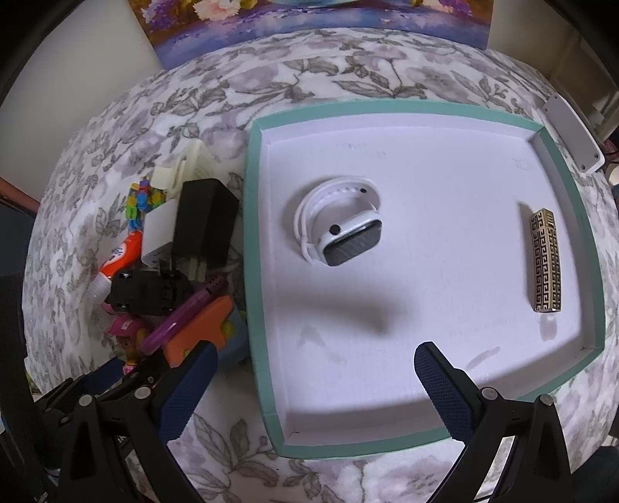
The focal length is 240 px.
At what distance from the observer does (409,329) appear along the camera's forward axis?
13.6 cm

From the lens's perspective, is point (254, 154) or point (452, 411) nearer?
point (452, 411)

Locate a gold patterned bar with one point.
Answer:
(546, 259)

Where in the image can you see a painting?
[309,23]

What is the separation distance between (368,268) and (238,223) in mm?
99

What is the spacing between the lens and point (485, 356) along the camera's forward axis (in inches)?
4.90

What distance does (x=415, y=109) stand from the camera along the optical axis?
14.5cm

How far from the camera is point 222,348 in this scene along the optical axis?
13.3 centimetres

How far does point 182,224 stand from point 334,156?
0.119 m

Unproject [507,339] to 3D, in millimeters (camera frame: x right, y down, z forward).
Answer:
(138, 48, 123)

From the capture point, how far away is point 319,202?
0.513 feet

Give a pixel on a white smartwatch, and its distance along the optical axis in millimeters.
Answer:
(341, 231), 118 millimeters

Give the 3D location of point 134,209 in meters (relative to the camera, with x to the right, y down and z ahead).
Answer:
(-0.151, -0.053, 0.153)

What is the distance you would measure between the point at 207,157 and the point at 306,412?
0.689ft

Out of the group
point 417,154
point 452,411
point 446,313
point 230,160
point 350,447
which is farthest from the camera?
point 230,160

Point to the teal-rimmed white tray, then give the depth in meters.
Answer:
(255,271), 0.134 meters

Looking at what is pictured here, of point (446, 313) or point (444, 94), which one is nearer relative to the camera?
point (446, 313)

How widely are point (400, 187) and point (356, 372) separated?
0.421ft

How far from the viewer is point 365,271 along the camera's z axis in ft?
0.482

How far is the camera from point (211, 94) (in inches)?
7.87

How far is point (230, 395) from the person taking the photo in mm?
146
